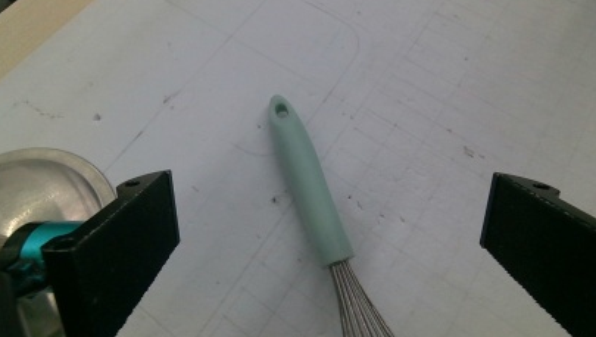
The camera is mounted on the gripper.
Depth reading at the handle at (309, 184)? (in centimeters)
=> 20.4
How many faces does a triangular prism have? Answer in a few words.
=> It has five faces
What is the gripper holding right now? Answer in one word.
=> Nothing
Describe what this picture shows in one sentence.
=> A whisk with a pale green handle lies on a marked white surface between two black gripper fingers, with part of a round metal dish at the left.
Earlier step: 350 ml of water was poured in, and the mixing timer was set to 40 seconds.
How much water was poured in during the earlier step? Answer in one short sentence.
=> 350 ml of water was poured in.
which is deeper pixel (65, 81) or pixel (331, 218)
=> pixel (65, 81)
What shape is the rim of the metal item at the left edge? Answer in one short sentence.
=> Its rim is round.
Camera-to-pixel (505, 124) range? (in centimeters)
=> 24.1
